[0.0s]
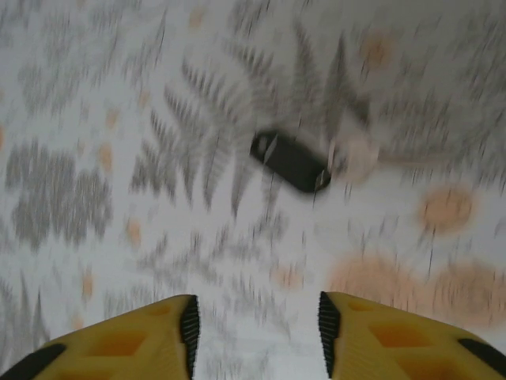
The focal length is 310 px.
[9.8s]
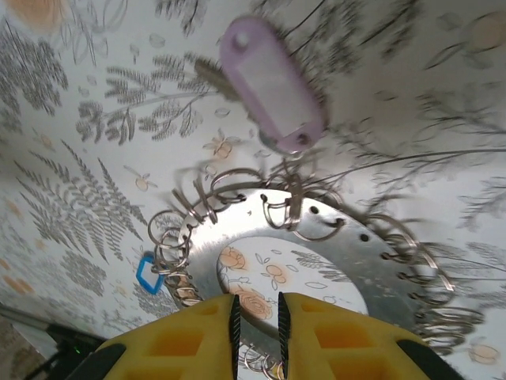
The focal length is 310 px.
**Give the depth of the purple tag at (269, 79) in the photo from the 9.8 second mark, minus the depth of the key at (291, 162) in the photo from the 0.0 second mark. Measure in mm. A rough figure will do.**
-54 millimetres.

